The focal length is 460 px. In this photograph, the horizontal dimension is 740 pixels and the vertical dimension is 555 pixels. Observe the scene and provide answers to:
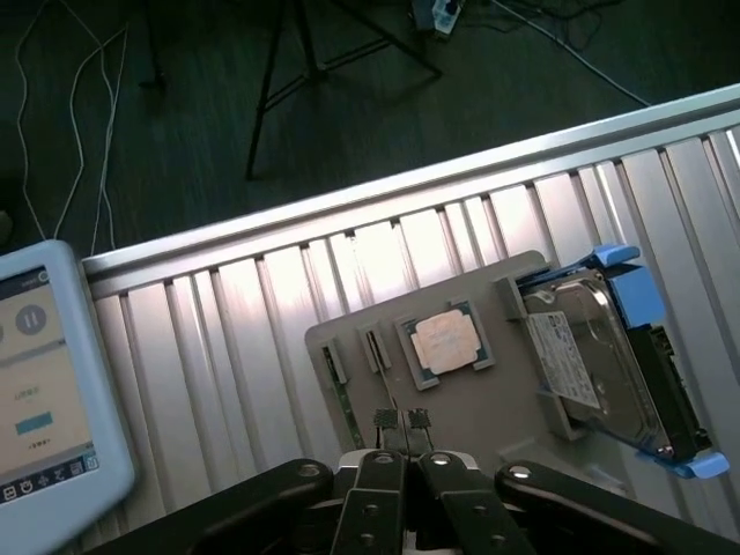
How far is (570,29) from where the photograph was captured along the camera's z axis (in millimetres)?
1270

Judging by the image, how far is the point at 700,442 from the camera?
0.712 feet

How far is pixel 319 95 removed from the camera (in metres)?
1.254

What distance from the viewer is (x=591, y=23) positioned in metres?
1.273

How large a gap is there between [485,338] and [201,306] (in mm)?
234

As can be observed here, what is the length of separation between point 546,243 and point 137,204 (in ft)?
3.841

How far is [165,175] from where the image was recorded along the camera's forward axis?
4.075 ft

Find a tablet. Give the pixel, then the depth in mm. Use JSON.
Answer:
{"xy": [36, 383], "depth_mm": 348}

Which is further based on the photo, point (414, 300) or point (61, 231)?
point (61, 231)

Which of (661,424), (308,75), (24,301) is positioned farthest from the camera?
(308,75)

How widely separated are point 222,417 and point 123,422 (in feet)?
0.243

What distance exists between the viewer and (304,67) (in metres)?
1.258

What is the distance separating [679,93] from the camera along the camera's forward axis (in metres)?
1.242

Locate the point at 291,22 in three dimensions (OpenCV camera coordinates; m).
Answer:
(-0.217, -0.740, 1.281)

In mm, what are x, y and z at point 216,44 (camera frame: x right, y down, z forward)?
(-433, -682, 1288)

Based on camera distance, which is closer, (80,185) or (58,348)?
(58,348)

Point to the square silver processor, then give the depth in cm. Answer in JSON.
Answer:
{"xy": [444, 342], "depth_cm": 35.4}

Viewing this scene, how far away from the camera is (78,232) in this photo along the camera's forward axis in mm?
1233

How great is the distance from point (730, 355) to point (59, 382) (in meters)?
0.537
